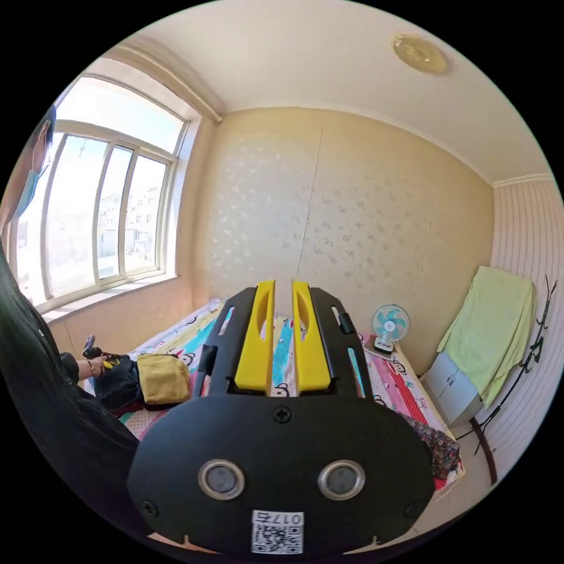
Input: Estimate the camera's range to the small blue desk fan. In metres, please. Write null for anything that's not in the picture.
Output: Approximately 1.33 meters.
